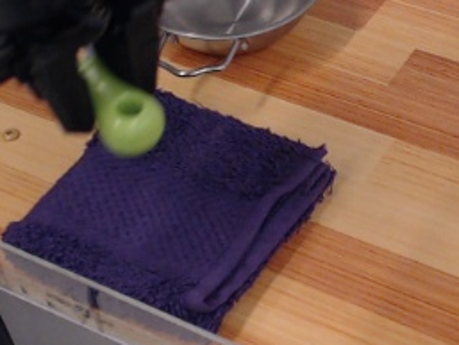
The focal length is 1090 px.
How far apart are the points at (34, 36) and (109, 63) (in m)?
0.056
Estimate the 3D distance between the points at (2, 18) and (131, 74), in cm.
6.3
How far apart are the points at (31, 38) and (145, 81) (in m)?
0.053
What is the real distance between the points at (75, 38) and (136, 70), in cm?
2.7
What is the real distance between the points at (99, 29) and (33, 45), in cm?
2.8
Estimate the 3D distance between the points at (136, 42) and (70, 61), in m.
0.026
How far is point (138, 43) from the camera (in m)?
0.388
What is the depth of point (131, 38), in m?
0.383
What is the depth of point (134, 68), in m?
0.398
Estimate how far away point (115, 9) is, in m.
0.381
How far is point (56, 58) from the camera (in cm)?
36.4
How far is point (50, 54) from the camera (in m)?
0.363
